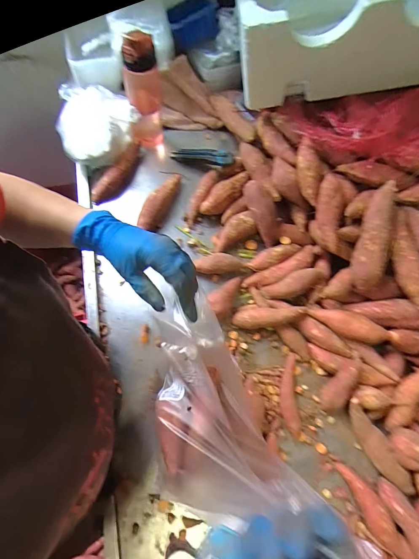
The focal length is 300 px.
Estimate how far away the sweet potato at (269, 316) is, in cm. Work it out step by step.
Endpoints: (233, 315), (304, 315)
True span ≈ 13.2 cm
Span in pixels = 304 - 233 = 71 px
Depth = focal length · true span / span in pixels = 300 · 13.2 / 71 = 55.8 cm
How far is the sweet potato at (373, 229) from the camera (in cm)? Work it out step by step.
Endpoints: (392, 180), (360, 291)
True span ≈ 19.9 cm
Span in pixels = √((392 - 360)² + (291 - 180)²) = 116 px
Depth = focal length · true span / span in pixels = 300 · 19.9 / 116 = 51.5 cm
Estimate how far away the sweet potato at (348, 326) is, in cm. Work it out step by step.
Endpoints: (306, 311), (390, 338)
True span ≈ 15.6 cm
Span in pixels = √((390 - 306)² + (338 - 311)²) = 88 px
Depth = focal length · true span / span in pixels = 300 · 15.6 / 88 = 53.2 cm
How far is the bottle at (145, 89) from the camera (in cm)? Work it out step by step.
Endpoints: (136, 30), (148, 148)
True span ≈ 24.7 cm
Span in pixels = √((148 - 136)² + (148 - 30)²) = 119 px
Depth = focal length · true span / span in pixels = 300 · 24.7 / 119 = 62.3 cm
